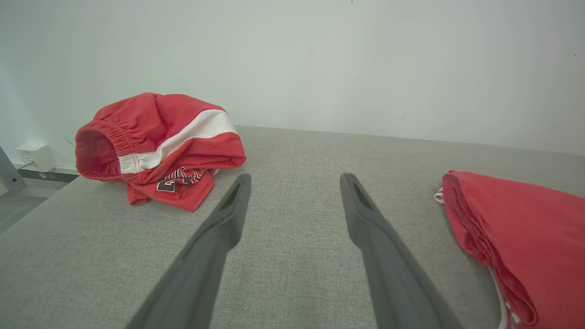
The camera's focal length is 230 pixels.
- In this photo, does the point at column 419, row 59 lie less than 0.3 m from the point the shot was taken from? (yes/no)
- No.
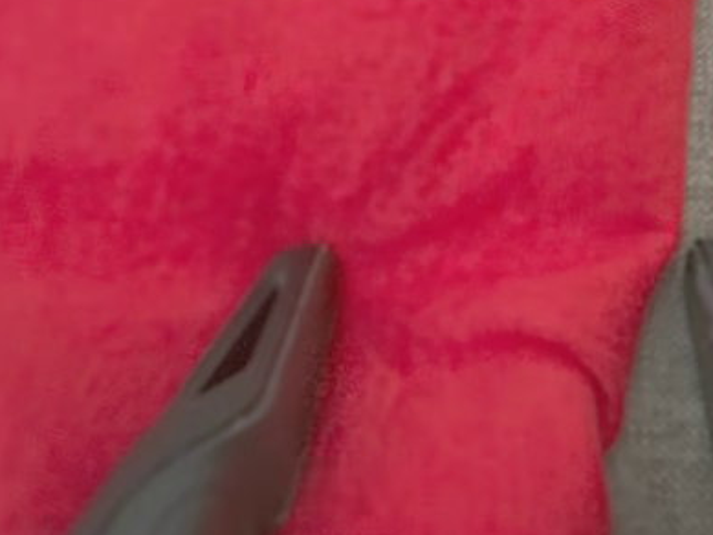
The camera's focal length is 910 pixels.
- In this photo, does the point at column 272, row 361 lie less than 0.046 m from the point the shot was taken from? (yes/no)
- No.
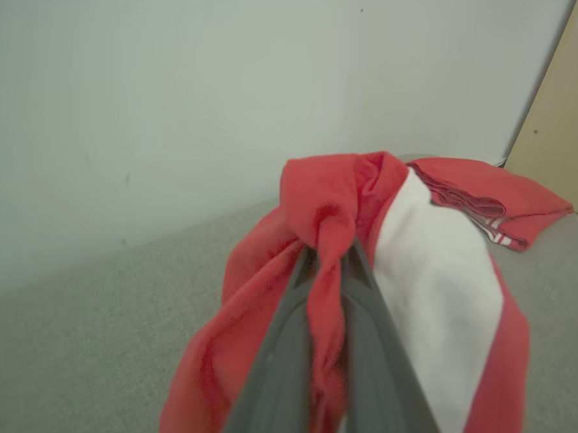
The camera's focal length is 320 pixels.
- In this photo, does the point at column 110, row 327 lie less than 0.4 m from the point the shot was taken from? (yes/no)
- Yes.
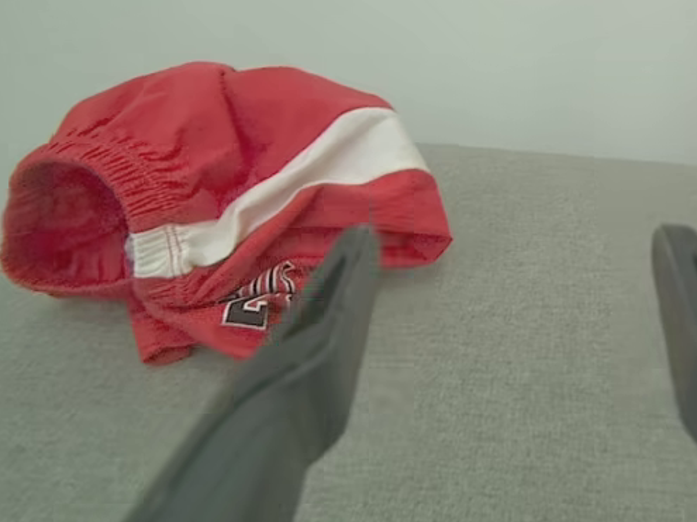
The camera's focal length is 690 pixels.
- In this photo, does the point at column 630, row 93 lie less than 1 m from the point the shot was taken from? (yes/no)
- Yes.
